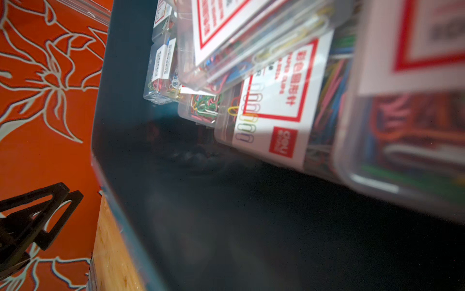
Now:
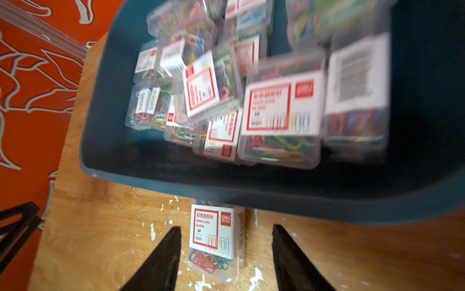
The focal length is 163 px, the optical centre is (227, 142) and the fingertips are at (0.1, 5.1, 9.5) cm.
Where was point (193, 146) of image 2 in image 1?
[216, 128]
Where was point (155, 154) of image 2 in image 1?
[182, 137]
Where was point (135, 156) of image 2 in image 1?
[157, 139]
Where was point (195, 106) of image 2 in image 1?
[209, 36]
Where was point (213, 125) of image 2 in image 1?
[252, 84]
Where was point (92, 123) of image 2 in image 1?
[104, 94]
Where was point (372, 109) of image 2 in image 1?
out of view
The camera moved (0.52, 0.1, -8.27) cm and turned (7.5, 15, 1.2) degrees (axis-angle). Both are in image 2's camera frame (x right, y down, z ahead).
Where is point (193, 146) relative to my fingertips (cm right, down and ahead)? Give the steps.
Same point in image 1: (216, 128)
Lens distortion: small
With the camera's turn undone = (216, 128) rotated by (-7.5, -15, -1.2) degrees = (171, 150)
Shift in x = 171 - 193 = -22 px
Pixels from centre = 171 - 227 = -56 px
Depth = (focal length * move right - pixels from centre * move ahead) / shift = (163 * 0.52 - (-56) * (-8.27)) / (-22) = (84.76 - 463.12) / (-22) = -378.36 / (-22) = 17.2 cm
Right of the camera = (x - centre x) * depth / focal length = (193 - 227) * 17.2 / 163 = -3.6 cm
Down from the camera = (y - centre y) * depth / focal length = (146 - 142) * 17.2 / 163 = 0.4 cm
Offset = (right, down, depth) - fingertips = (-3.6, 0.4, 17.2) - (0.1, 5.1, 9.5) = (-3.7, -4.7, 7.7) cm
Would closing now pinch that exact spot? no
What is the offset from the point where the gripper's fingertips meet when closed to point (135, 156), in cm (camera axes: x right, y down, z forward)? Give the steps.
Same point in image 1: (157, 139)
Lens distortion: small
With the camera's turn undone = (157, 139) rotated by (-7.5, -15, -1.2) degrees = (98, 164)
Shift in x = 98 - 135 = -37 px
Pixels from centre = 98 - 227 = -129 px
Depth = (focal length * move right - pixels from centre * move ahead) / shift = (163 * 0.52 - (-129) * (-8.27)) / (-37) = (84.76 - 1066.83) / (-37) = -982.07 / (-37) = 26.5 cm
Right of the camera: about -14.9 cm
Down from the camera: about 2.1 cm
Offset = (right, down, depth) - fingertips = (-14.9, 2.1, 26.5) - (0.1, 5.1, 9.5) = (-15.0, -3.0, 17.0) cm
Would closing now pinch that exact spot? no
